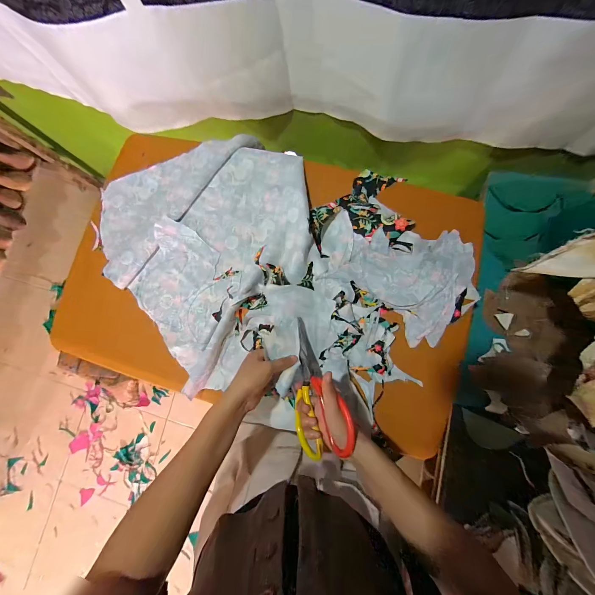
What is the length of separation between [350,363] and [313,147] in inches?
24.40

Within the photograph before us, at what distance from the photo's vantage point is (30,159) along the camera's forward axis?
1.068 m

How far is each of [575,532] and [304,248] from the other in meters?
0.484

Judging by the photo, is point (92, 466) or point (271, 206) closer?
point (271, 206)

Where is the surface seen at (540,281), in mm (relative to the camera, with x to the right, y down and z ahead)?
(471, -31, 511)

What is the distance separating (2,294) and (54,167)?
0.666 m

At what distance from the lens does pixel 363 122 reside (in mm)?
607

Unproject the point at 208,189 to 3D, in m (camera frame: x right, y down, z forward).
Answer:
(-0.178, -0.215, 0.526)

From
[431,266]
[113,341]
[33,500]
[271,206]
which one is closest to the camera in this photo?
[431,266]

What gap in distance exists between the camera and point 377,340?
463 mm

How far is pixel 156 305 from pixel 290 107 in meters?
0.524

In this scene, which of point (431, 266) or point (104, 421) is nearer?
point (431, 266)

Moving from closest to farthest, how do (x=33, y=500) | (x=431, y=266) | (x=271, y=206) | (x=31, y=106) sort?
(x=431, y=266) → (x=271, y=206) → (x=31, y=106) → (x=33, y=500)

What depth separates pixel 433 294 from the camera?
454 mm

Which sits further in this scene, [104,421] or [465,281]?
[104,421]

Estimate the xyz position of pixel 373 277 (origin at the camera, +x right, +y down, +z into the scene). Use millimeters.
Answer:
(135, -35, 471)

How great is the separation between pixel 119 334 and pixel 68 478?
3.536 ft

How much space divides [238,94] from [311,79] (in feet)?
0.537

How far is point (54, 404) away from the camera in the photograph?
1.226 metres

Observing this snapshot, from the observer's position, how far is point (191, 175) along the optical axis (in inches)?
20.48

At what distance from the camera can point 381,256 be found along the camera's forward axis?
0.471 meters

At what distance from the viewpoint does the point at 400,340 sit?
0.465 metres

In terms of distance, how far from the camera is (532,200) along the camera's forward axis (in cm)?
54.8
